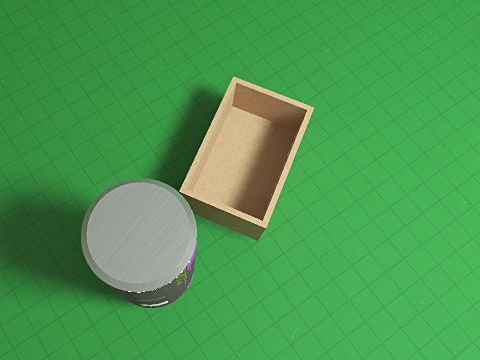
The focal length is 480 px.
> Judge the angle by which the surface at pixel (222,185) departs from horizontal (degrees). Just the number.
0
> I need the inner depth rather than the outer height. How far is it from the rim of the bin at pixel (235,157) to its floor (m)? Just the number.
0.04
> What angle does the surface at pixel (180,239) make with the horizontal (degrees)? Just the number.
0
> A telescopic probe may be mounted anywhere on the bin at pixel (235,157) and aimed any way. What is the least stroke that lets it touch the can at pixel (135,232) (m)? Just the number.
0.02
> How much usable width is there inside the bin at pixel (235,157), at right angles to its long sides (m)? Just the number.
0.06
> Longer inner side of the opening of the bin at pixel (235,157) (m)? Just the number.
0.10
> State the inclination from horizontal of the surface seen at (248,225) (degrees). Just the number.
89
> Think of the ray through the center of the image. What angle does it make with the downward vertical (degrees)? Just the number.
20
